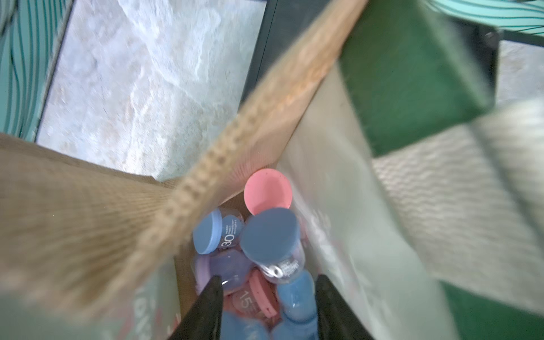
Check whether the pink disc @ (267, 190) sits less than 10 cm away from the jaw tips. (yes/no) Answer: Yes
